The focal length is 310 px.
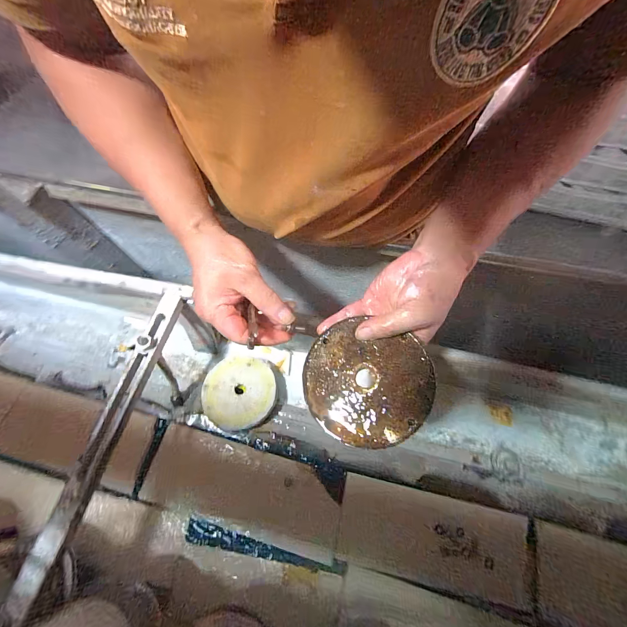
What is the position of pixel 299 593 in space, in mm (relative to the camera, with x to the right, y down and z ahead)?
(-19, 380, 421)

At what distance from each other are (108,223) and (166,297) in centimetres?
22.1

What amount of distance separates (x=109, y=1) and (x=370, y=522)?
1.937 feet

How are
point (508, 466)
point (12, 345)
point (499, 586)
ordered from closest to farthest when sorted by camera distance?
point (499, 586) → point (508, 466) → point (12, 345)

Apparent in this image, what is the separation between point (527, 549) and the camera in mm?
435

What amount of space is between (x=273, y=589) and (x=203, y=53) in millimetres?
584

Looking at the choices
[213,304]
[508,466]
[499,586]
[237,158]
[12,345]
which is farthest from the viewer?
[12,345]

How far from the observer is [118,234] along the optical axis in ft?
1.810

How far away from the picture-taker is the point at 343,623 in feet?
1.327

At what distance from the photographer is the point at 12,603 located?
284mm

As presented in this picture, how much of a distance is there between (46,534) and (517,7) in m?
0.552

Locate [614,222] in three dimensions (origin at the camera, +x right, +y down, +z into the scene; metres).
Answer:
(1.364, -0.415, 1.406)

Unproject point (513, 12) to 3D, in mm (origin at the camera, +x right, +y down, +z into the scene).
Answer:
(98, -148, 149)

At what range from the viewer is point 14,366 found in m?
0.554

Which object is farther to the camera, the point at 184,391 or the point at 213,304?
the point at 184,391

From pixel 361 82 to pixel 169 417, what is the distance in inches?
21.09

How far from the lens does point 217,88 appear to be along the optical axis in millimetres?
199

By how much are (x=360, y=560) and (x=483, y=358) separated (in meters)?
0.330

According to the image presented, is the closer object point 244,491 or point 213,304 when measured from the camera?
point 213,304

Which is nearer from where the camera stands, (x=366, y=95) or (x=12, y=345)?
(x=366, y=95)

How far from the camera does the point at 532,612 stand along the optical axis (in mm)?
400

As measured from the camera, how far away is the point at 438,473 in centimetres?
48.0

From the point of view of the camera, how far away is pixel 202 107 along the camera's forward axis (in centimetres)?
22.1
